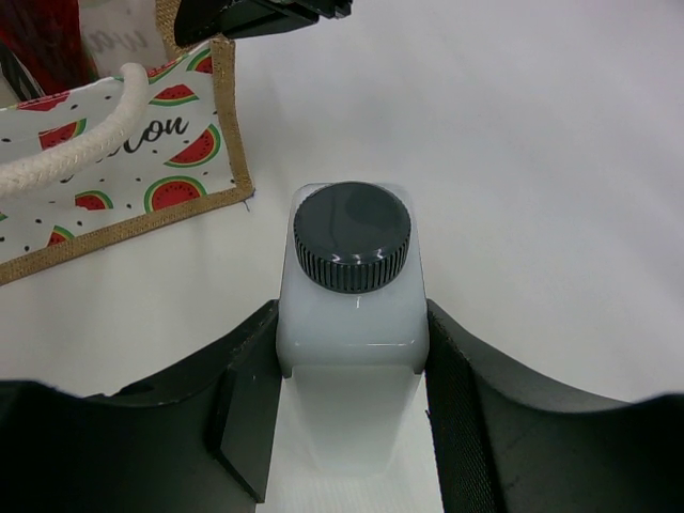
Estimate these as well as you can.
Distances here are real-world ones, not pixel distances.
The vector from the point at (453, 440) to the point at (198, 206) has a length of 291 millimeters.
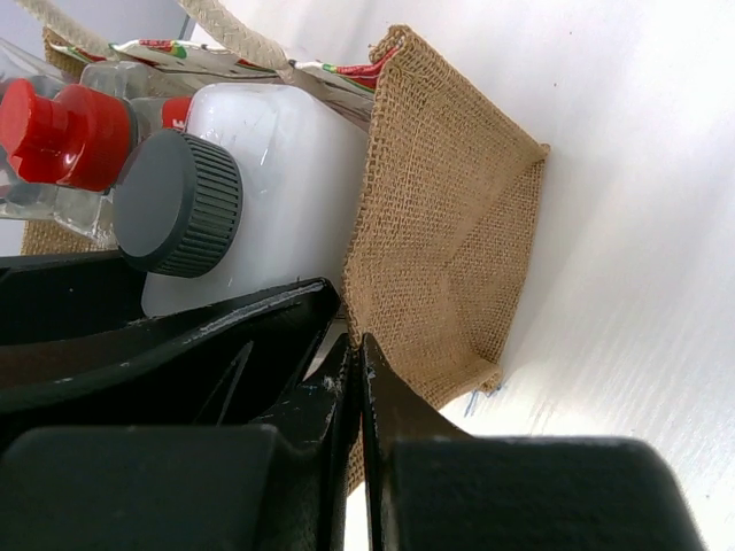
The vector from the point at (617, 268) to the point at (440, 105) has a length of 142 millimeters.
